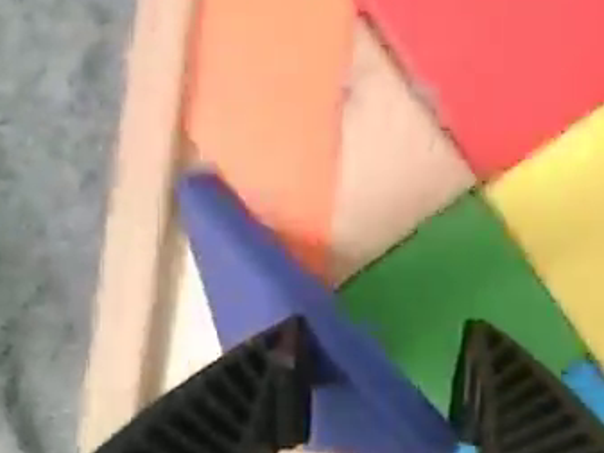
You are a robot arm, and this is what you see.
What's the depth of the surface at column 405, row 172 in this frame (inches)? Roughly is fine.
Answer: 6
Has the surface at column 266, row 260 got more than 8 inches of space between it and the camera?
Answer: nope
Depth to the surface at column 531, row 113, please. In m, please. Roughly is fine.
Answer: 0.14
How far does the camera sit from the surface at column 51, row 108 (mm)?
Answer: 154
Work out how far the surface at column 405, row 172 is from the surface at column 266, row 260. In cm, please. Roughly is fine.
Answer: 3
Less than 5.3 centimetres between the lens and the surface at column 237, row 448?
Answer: nope
